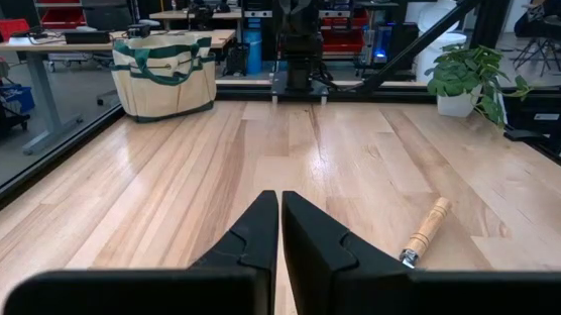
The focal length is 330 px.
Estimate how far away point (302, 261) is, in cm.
7.9
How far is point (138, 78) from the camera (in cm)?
57.8
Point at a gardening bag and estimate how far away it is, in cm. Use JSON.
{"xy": [163, 69], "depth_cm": 58.2}
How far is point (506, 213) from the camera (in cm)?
36.6
